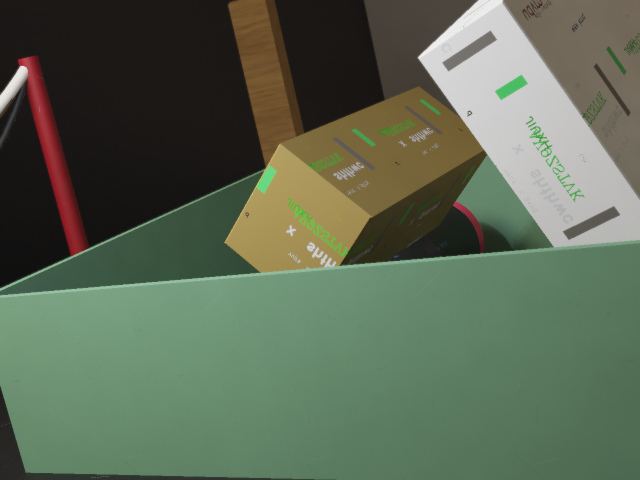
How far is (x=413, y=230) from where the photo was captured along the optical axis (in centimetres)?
75.0

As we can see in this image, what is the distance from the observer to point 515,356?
0.56 m

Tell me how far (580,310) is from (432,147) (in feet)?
0.72

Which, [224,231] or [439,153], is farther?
[224,231]

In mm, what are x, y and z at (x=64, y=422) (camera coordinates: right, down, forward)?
(-161, 115, 722)

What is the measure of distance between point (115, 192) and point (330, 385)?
3829 millimetres

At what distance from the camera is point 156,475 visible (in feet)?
2.29

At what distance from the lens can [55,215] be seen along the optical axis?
420.3 centimetres

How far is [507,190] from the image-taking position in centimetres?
96.2

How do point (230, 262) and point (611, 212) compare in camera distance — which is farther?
point (230, 262)

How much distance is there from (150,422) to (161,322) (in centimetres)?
6.8

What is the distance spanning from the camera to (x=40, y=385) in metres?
0.72

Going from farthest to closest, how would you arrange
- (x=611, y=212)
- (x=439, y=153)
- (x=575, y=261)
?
(x=439, y=153) > (x=611, y=212) > (x=575, y=261)

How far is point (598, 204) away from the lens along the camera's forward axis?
62.6 cm

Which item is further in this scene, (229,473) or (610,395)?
(229,473)

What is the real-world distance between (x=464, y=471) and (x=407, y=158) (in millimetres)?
202

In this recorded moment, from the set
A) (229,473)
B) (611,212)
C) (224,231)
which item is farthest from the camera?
(224,231)

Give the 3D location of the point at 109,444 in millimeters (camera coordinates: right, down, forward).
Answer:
(-130, 126, 709)

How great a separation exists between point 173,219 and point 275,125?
1457 millimetres

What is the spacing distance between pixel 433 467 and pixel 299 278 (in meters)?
0.12

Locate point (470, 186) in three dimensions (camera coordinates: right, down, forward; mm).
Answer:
(128, -46, 977)

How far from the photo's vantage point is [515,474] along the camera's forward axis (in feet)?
1.90

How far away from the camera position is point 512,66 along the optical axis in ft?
2.00
